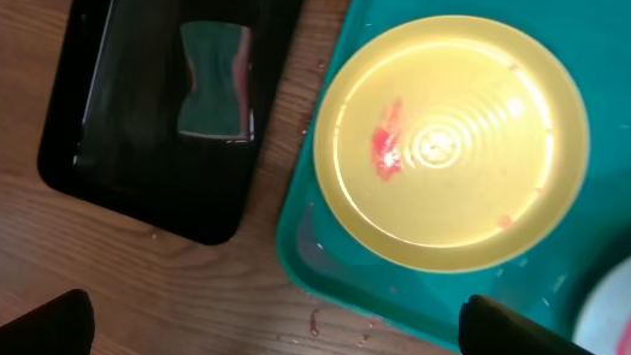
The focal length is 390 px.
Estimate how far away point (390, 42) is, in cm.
29.0
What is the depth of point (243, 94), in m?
0.328
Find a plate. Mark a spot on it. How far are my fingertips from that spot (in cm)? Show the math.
Where the fingertips would meet: pixel (273, 312), depth ≈ 9.5 cm
Plate: pixel (450, 143), depth ≈ 29.8 cm
Ahead = object depth - fingertip depth = 29.8 - 9.5 = 20.3 cm
Right of the fingertips ≈ 13.3 cm
Down from the fingertips ≈ -5.7 cm
Distance = sqrt(ahead^2 + right^2 + down^2) = sqrt(20.3^2 + 13.3^2 + (-5.7)^2) = 24.9 cm
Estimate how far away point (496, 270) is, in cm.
29.7
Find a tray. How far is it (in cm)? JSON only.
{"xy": [582, 3], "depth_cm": 27.8}
